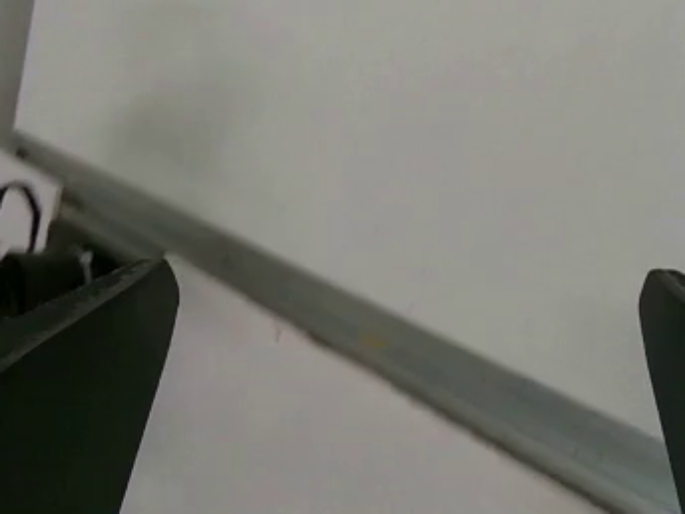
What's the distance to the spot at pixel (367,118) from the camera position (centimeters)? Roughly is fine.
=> It's 39 cm away.
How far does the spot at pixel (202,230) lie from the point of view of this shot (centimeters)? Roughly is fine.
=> Approximately 52 cm.
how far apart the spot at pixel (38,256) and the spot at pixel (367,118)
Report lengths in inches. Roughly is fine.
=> Roughly 13 in in a straight line.
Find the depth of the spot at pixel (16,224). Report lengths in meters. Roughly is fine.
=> 0.75 m.
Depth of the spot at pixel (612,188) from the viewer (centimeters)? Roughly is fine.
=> That's 28 cm.
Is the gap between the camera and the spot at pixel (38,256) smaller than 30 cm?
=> no
